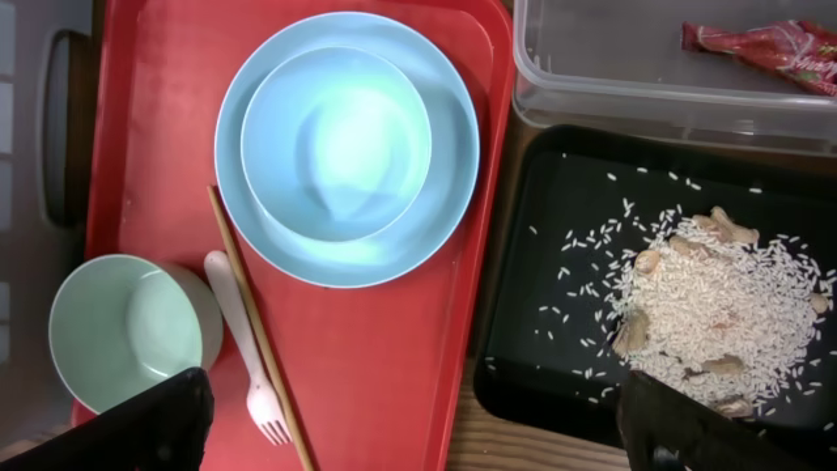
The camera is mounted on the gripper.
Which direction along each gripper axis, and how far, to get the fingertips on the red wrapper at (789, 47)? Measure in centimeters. The gripper should go 22.5 cm right, 6.8 cm up and 20.8 cm forward.
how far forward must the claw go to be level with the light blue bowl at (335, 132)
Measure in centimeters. Still 23.4 cm.
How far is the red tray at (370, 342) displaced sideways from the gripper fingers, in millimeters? Should be 34 mm left.
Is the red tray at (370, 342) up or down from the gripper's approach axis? To aim directly at the red tray at (370, 342), the end effector must shift, in its own frame, down.
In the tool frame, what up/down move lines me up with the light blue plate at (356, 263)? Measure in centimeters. It's 7.4 cm down.
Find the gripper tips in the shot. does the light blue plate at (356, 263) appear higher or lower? In the shot, the light blue plate at (356, 263) appears higher than the gripper tips.
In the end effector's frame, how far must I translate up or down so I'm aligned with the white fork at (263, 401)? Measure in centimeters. For the arm to point straight at the white fork at (263, 401), its up/down shift in the tool frame is 17.6 cm down.
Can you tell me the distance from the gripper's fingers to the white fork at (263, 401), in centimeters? I'd put it at 26.7 cm.
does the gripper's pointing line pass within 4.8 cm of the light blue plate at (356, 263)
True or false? false
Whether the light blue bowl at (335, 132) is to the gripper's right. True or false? false
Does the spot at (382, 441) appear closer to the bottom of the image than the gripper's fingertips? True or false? True.
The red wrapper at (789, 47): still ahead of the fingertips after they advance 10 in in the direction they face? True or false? false
